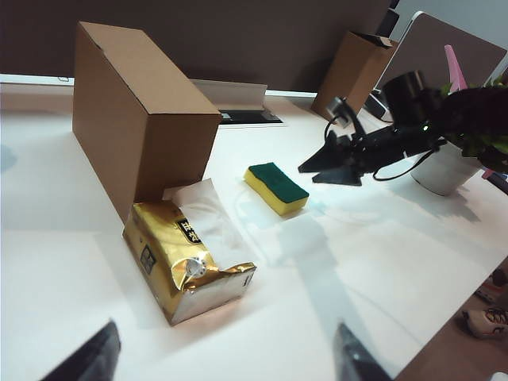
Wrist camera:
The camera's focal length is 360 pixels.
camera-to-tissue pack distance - 38 centimetres
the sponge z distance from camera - 62 centimetres
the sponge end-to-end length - 12 centimetres
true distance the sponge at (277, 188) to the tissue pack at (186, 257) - 27 centimetres
